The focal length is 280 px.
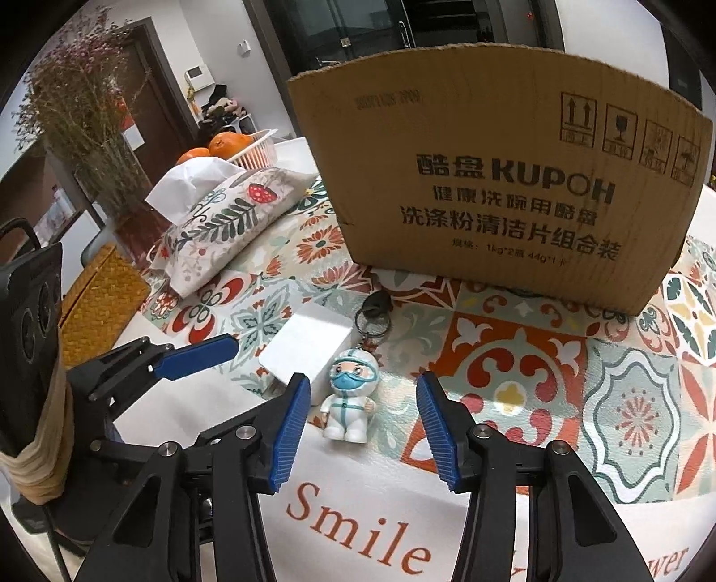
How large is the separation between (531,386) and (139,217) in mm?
564

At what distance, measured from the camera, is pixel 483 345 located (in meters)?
0.151

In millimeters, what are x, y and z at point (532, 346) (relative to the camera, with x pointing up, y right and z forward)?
(-23, 101, 141)

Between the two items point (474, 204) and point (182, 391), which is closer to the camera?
point (474, 204)

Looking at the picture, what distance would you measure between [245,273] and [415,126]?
21.9 centimetres

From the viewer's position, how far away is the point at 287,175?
0.986 ft

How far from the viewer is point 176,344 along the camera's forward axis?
0.228 m

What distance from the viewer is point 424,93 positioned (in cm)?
9.2

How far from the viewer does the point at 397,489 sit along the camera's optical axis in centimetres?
11.5

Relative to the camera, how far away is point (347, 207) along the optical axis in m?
0.171

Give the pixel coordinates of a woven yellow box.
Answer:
(98, 304)

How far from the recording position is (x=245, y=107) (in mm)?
1385

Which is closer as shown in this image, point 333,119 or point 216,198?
point 333,119

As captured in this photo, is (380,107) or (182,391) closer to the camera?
(380,107)

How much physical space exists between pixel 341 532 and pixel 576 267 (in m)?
0.193

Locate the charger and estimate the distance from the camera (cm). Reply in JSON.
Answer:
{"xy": [309, 348], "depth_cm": 15.5}

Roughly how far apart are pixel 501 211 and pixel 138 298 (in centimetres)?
43.1

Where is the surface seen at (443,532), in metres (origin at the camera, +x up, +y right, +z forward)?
(-0.106, 0.038, 0.094)

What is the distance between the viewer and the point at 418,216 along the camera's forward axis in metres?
0.153
